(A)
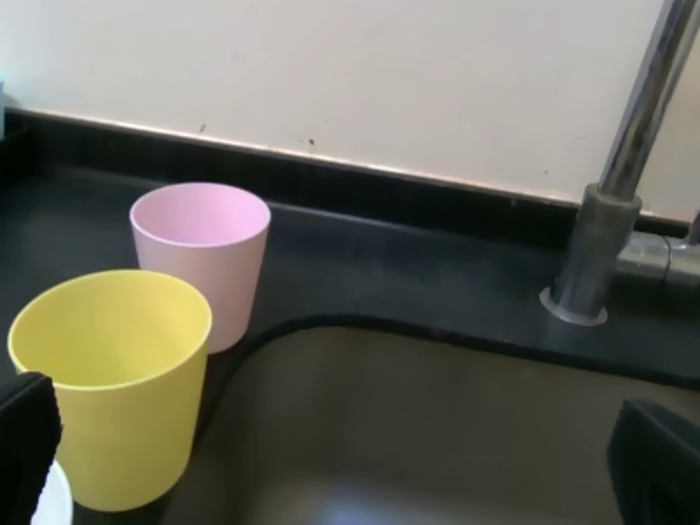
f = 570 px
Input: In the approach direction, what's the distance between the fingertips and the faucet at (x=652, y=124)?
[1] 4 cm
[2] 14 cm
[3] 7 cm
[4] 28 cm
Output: [4]
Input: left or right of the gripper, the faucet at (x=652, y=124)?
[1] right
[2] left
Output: [1]
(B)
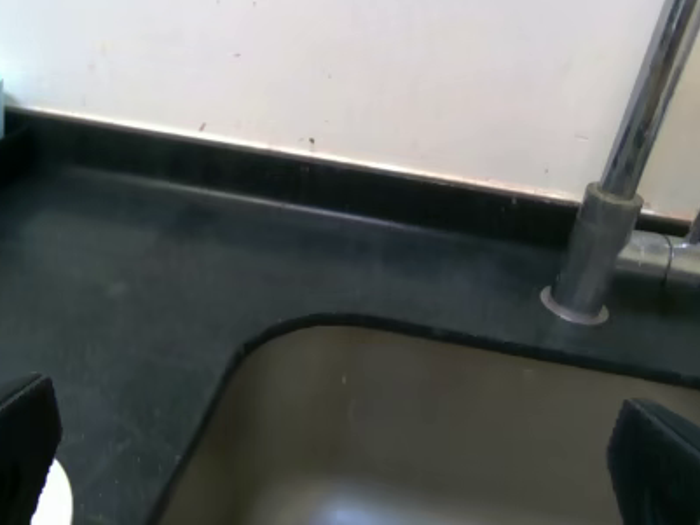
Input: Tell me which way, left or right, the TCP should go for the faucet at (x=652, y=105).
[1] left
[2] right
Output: [2]
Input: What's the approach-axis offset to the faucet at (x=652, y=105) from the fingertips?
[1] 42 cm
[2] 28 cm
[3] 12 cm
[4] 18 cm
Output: [2]
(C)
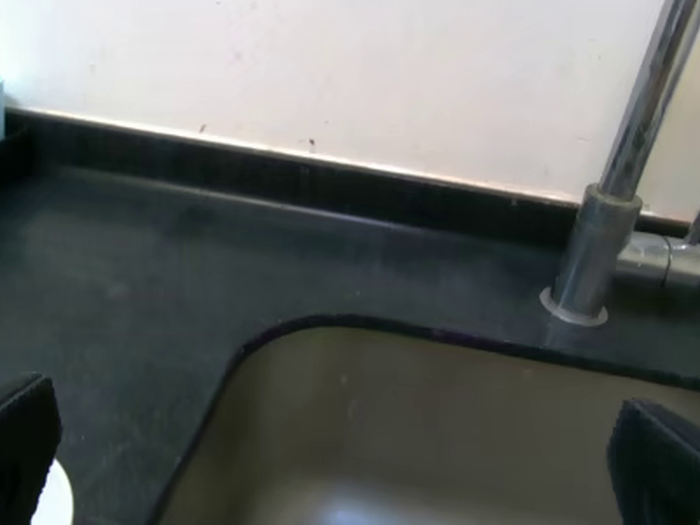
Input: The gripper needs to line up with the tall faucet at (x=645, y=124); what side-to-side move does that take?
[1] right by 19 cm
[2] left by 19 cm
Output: [1]
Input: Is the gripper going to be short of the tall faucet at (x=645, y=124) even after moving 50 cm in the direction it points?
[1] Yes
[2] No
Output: [2]
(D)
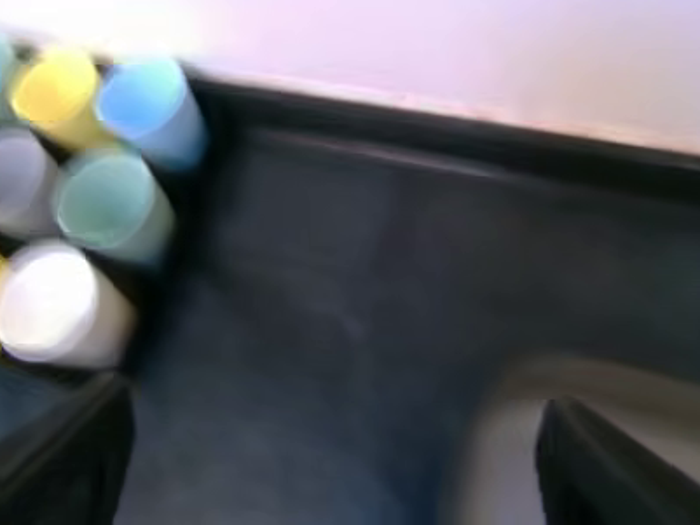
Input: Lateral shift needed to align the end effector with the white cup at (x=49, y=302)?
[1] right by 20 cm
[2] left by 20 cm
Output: [2]
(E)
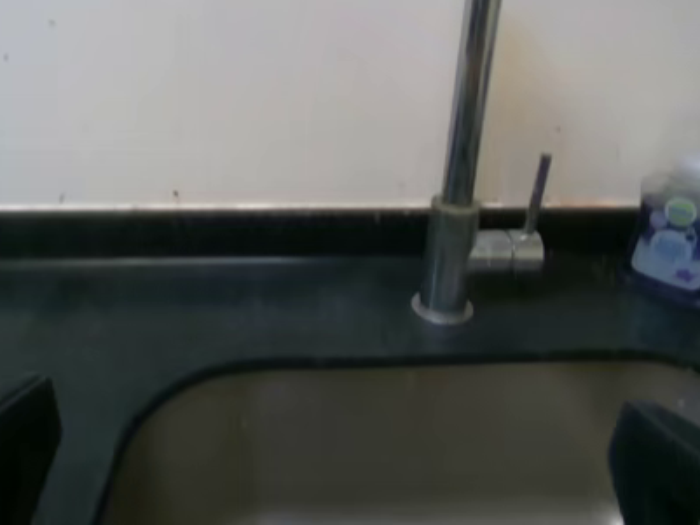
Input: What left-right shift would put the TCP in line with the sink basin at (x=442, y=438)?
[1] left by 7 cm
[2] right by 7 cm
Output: [2]
